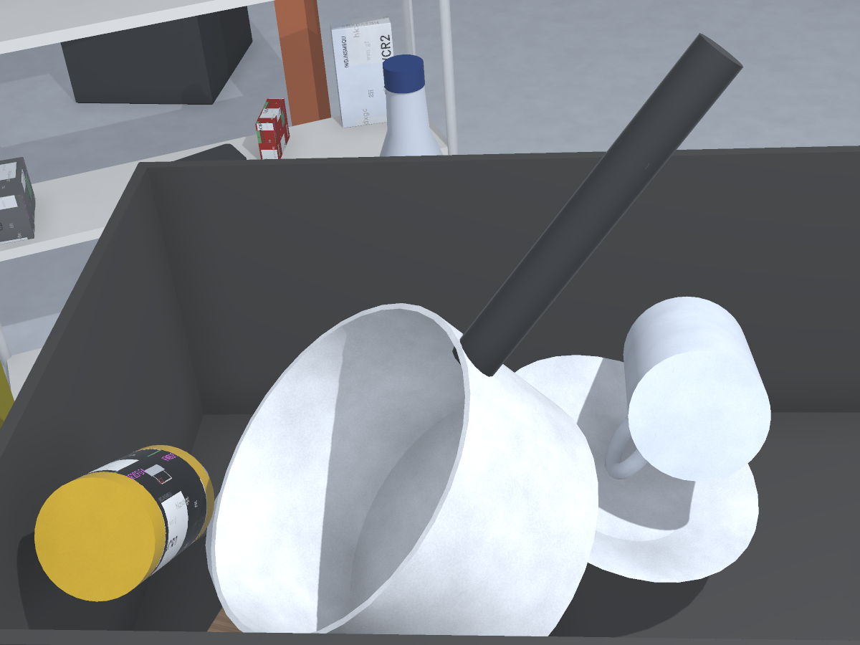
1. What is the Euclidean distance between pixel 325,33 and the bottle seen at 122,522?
approx. 2.74 m
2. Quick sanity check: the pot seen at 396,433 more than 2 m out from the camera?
nope
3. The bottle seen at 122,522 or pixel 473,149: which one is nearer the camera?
the bottle seen at 122,522
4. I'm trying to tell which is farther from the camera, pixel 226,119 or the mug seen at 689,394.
pixel 226,119
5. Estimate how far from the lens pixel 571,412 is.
approx. 0.80 m
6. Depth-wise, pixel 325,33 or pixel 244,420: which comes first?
pixel 244,420
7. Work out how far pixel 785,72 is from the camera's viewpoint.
approx. 2.85 m
